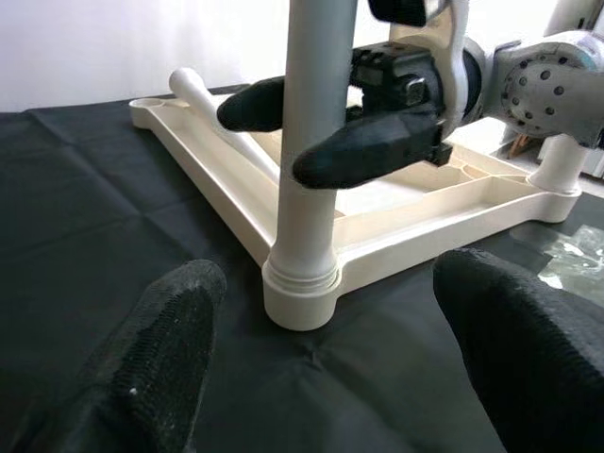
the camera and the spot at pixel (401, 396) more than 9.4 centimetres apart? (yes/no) yes
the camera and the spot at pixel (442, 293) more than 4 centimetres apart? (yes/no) yes
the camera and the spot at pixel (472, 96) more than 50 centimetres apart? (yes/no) no
